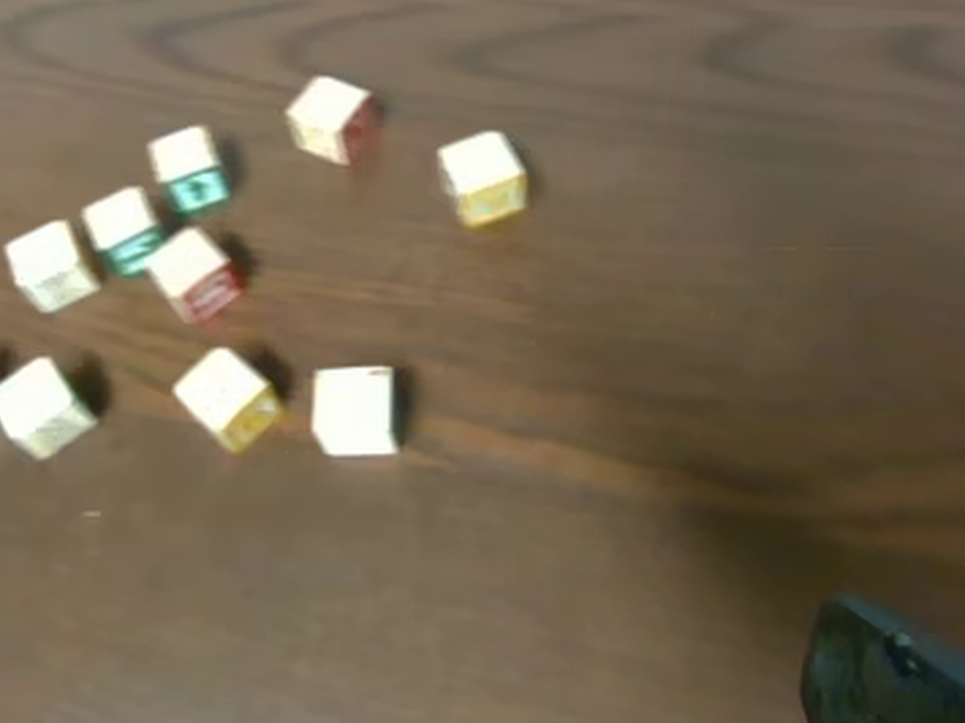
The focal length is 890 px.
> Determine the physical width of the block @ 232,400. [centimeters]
4.3 cm
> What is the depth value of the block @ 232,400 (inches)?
15.2 in
